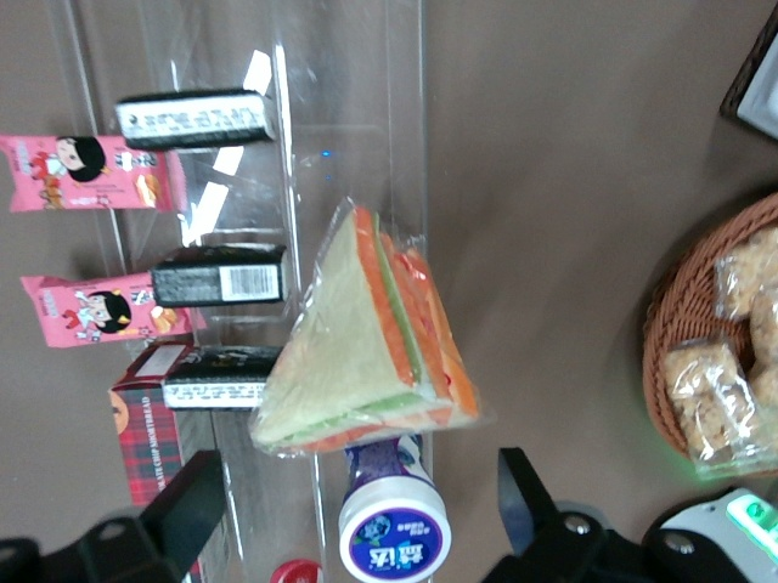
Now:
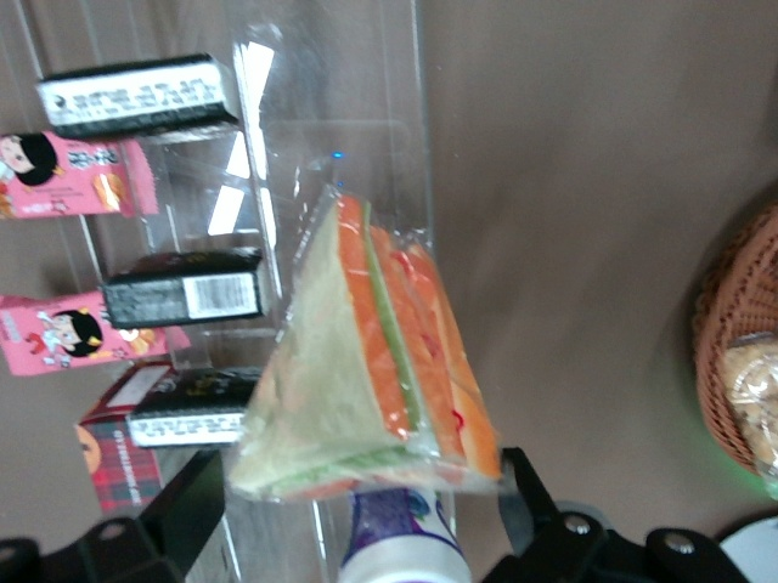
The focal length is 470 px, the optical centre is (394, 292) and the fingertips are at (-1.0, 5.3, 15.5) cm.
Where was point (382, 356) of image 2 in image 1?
[394, 331]
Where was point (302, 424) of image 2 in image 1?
[327, 381]
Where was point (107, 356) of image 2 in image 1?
[133, 333]
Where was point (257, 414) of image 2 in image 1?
[283, 376]
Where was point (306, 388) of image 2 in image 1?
[330, 354]
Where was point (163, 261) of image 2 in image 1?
[201, 252]
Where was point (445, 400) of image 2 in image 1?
[438, 364]
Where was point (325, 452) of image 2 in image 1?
[346, 402]
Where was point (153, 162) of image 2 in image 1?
[185, 165]
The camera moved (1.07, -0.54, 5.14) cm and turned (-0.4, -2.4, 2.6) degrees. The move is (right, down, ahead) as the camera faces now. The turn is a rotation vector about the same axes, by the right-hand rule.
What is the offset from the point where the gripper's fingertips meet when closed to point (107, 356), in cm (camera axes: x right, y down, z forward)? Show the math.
In image 1: (133, 333)
Lens distortion: small
Corrected for the turn = (133, 333) rotated by (0.4, 2.4, -2.6) degrees = (160, 340)
Parallax in x = 160 - 107 = 53 px
Pixels from centre = 160 - 394 = -234 px
Depth = (focal length · move right - pixels from centre · move ahead) / parallax = (470 · 1.07 - (-234) · 5.14) / 53 = (502.9 - (-1202.76)) / 53 = 1705.66 / 53 = 32.2 cm
Right of the camera ≈ -19.9 cm
Down from the camera ≈ 4.4 cm
From the fingertips = (right, down, depth) - fingertips = (-19.9, 4.4, 32.2) - (-1.0, 5.3, 15.5) = (-18.9, -0.9, 16.7) cm
Between the fingers? no
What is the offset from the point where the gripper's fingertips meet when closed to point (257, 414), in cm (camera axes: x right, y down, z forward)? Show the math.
In image 1: (283, 376)
Lens distortion: small
Corrected for the turn = (283, 376) rotated by (0.4, 2.4, -2.6) degrees = (308, 376)
Parallax in x = 308 - 257 = 51 px
Pixels from centre = 308 - 394 = -86 px
Depth = (focal length · move right - pixels from centre · move ahead) / parallax = (470 · 1.07 - (-86) · 5.14) / 51 = (502.9 - (-442.04)) / 51 = 944.94 / 51 = 18.5 cm
Right of the camera = (x - centre x) · depth / focal length = (257 - 394) · 18.5 / 470 = -5.4 cm
Down from the camera = (y - centre y) · depth / focal length = (414 - 292) · 18.5 / 470 = 4.8 cm
From the fingertips = (right, down, depth) - fingertips = (-5.4, 4.8, 18.5) - (-1.0, 5.3, 15.5) = (-4.4, -0.5, 3.0) cm
Between the fingers? no
